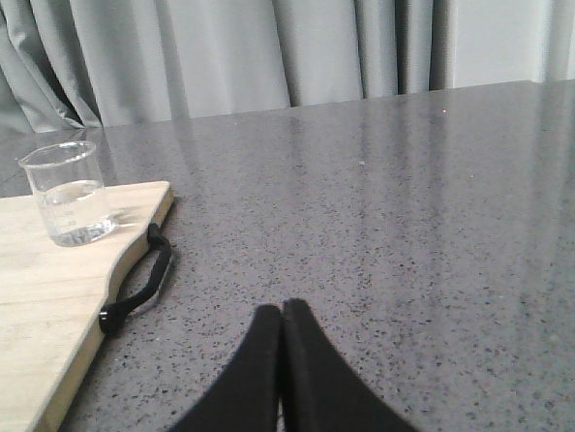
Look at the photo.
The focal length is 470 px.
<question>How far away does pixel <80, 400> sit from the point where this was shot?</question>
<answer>Estimated at 8.7 in.</answer>
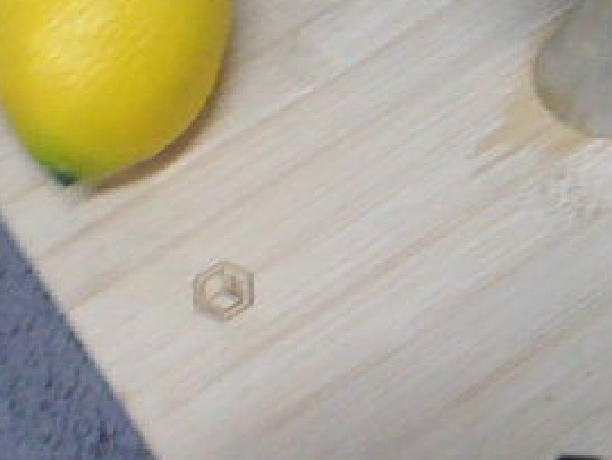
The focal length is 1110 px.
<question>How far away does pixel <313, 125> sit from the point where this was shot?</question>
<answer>Estimated at 13.0 in.</answer>
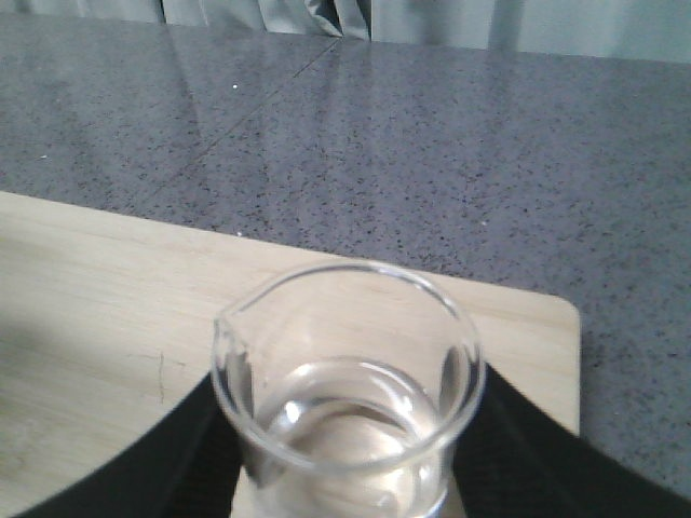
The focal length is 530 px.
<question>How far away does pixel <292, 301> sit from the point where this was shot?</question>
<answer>Estimated at 4.3 in.</answer>
